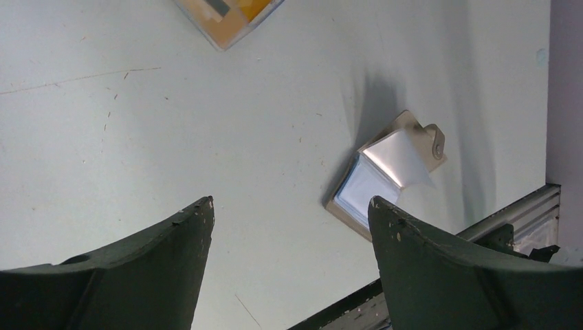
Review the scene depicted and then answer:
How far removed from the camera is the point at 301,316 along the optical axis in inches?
14.17

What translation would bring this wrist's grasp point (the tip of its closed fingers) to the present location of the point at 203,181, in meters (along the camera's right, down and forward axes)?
(-0.085, -0.003, 0.134)

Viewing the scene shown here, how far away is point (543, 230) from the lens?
648 mm

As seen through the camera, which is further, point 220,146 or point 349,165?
point 349,165

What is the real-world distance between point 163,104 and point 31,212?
0.420ft

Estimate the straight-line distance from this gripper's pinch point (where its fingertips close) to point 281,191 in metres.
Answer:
0.177

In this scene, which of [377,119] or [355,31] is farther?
[377,119]

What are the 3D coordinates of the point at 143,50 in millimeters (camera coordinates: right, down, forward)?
(-126, -96, 246)

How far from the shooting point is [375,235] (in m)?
0.136

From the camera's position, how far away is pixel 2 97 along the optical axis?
20.9 cm

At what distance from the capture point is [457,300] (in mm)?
69

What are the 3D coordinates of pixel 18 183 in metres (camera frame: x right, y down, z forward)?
(-0.205, 0.013, 0.218)

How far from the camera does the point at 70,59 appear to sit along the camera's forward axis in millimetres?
224

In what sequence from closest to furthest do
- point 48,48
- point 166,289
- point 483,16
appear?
1. point 166,289
2. point 48,48
3. point 483,16

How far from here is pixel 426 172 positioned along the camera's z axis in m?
0.380

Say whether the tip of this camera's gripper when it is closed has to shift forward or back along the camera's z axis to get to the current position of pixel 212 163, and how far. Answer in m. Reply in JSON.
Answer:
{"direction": "forward", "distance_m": 0.136}

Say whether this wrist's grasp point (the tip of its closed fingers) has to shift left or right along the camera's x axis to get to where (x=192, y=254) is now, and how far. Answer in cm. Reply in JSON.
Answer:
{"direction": "left", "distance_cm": 3.9}

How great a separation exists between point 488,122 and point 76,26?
0.574 metres

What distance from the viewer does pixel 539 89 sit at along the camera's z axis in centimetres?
57.5

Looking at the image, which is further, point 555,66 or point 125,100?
point 555,66

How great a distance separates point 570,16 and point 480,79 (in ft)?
0.935

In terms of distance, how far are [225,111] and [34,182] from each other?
0.525ft

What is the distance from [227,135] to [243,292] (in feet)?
0.553

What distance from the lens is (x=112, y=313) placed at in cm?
6.6

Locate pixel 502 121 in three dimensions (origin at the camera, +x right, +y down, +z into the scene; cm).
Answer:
(37.4, -7.9, 52.5)

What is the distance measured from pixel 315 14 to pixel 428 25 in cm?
18.6

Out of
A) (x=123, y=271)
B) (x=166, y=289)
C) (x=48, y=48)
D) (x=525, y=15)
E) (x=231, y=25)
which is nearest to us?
(x=123, y=271)
